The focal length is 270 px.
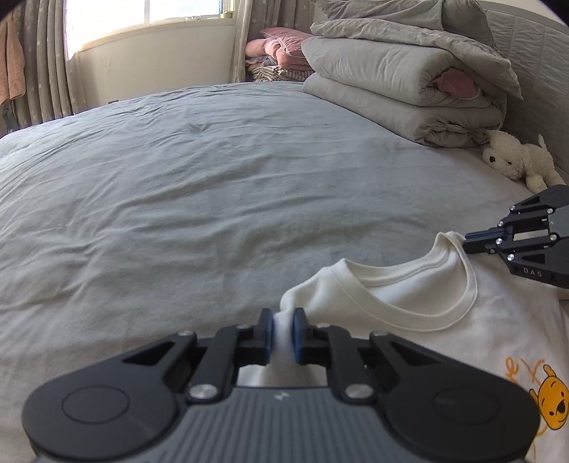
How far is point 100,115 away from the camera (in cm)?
67.6

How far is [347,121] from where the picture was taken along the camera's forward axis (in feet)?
1.89

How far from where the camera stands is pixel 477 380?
51 millimetres

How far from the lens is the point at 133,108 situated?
2.290ft

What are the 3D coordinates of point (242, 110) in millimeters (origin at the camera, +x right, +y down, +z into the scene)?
(-94, -348, 591)

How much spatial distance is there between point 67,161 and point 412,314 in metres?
0.60

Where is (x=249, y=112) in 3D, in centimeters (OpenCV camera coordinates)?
(-7.5, -33.2, 57.5)

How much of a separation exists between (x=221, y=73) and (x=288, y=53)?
2.535 ft

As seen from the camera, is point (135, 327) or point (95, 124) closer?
point (135, 327)

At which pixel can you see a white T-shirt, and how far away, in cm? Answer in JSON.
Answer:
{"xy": [420, 320], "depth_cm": 16.4}

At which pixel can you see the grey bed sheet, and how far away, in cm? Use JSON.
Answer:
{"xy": [195, 199], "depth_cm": 27.4}

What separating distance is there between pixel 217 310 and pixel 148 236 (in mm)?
106

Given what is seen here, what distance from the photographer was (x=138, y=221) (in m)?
0.24

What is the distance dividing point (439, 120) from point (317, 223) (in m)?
0.49

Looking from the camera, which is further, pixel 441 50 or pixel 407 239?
pixel 441 50

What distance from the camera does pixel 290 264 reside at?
0.697ft

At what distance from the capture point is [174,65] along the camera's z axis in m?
1.56

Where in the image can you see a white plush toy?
[519,160]

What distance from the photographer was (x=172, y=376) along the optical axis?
6.5cm
